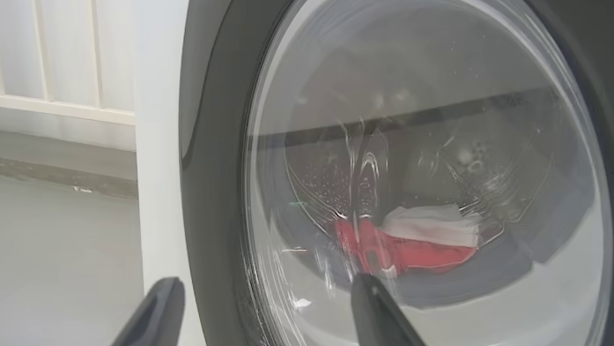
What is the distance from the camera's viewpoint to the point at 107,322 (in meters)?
0.744

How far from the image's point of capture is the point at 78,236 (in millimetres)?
978

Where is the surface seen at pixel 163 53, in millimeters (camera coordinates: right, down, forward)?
(-130, -108, 389)

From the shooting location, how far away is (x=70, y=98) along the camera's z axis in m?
1.104

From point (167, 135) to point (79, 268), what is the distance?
0.628 metres

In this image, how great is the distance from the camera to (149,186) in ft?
1.469

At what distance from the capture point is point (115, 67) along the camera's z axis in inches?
41.79

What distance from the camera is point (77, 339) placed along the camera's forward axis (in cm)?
70.5

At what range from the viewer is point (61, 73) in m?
1.076

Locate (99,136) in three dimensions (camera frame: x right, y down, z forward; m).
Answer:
(-0.603, -0.106, 1.209)

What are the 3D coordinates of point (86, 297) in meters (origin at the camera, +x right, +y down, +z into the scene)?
(-0.439, 0.249, 0.796)

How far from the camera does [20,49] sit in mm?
1056

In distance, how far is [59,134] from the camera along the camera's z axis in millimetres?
1206
